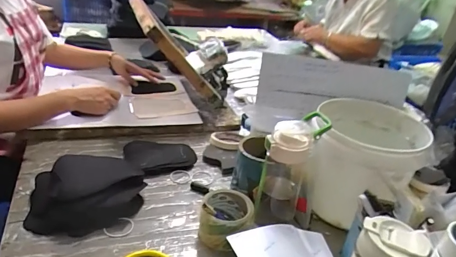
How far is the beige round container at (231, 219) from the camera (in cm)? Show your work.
Opposite edges: (226, 189), (226, 251)
Physical size ≈ 11.0 cm
Size in pixels = 251 - 189 = 62 px
Focal length ≈ 340 px
Depth = focal length · physical size / size in pixels = 340 · 11.0 / 62 = 60.3 cm
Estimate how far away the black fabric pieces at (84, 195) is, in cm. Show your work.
Opposite edges: (29, 198), (143, 199)
Physical size ≈ 21.1 cm
Size in pixels = √((143 - 29)² + (199 - 198)²) = 114 px
Depth = focal length · physical size / size in pixels = 340 · 21.1 / 114 = 62.9 cm
